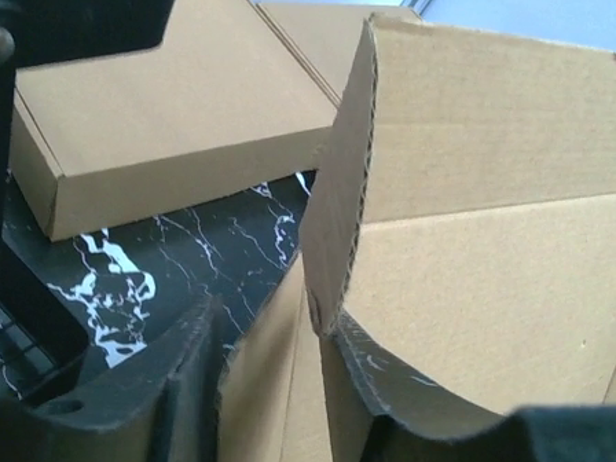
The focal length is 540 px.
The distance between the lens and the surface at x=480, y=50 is 166 mm.
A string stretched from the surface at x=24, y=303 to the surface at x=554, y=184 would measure 263 mm.
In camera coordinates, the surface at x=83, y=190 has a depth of 319 mm.
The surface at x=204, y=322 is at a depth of 120 mm.
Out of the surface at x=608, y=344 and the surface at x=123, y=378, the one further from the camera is the surface at x=608, y=344.
